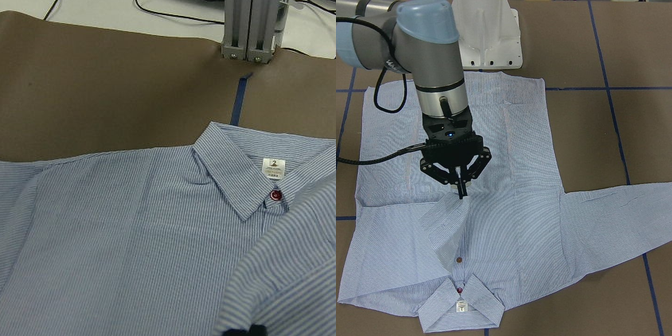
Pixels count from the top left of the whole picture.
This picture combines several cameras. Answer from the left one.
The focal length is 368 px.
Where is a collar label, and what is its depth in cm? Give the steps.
Location: (274, 166)
Edge pixels: (262, 168), (284, 169)
Span in the image = sqrt((284 - 262)^2 + (169 - 168)^2) = 22 px
Physical span: about 2.6 cm
Distance = focal length * physical span / span in the image = 368 * 2.6 / 22 = 43.5 cm
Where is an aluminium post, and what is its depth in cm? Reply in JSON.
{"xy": [253, 5], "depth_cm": 42.1}
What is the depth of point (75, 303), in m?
0.35
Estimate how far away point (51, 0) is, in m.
0.72
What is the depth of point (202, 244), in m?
0.38
